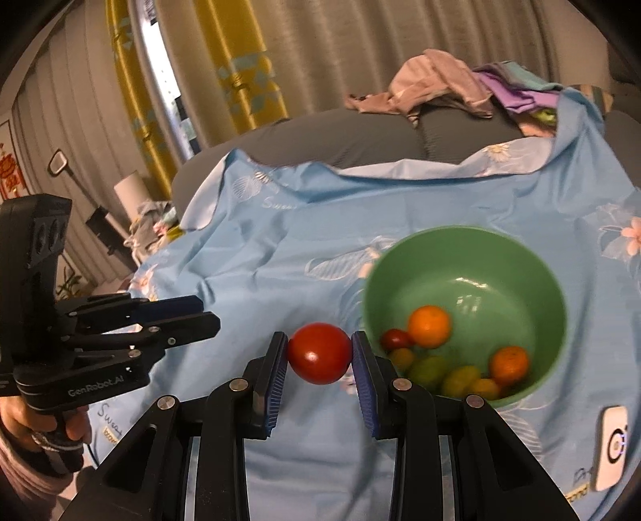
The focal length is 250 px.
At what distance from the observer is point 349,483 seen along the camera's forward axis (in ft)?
0.449

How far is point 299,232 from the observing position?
482mm

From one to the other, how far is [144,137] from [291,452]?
4.528 feet

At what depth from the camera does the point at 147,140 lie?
87.4 centimetres

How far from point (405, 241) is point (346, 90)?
86.7 centimetres

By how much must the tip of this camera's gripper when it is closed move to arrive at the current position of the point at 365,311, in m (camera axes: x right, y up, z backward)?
(0.039, 0.004, -0.082)

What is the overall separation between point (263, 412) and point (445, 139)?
61.1 cm

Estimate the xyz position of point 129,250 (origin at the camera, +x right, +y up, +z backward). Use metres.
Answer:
(-1.155, 0.147, -1.171)

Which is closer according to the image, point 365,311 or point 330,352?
point 330,352

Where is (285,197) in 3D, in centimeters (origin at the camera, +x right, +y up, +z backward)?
(-8.6, 19.6, -60.0)

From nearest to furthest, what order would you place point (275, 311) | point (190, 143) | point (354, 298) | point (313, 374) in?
point (313, 374) < point (354, 298) < point (275, 311) < point (190, 143)

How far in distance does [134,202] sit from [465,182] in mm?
1359

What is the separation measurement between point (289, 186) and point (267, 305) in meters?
0.315

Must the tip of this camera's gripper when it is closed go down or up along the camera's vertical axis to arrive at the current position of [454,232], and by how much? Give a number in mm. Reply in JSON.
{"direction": "up", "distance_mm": 86}

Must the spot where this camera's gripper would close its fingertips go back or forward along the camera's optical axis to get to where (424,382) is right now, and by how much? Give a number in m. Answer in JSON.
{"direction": "forward", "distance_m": 0.062}

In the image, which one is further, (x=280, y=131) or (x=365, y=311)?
(x=280, y=131)

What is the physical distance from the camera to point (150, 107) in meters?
0.774

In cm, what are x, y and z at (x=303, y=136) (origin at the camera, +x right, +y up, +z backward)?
(-3.9, 34.6, -54.8)

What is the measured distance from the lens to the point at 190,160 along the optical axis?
70.0 centimetres

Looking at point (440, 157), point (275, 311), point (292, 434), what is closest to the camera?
point (292, 434)

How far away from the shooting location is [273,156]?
1.818ft

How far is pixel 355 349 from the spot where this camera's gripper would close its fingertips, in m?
0.027

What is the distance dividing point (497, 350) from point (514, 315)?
0.168ft

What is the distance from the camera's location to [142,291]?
485mm

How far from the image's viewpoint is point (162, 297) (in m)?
0.418

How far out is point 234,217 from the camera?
0.576m

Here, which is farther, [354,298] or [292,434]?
[354,298]
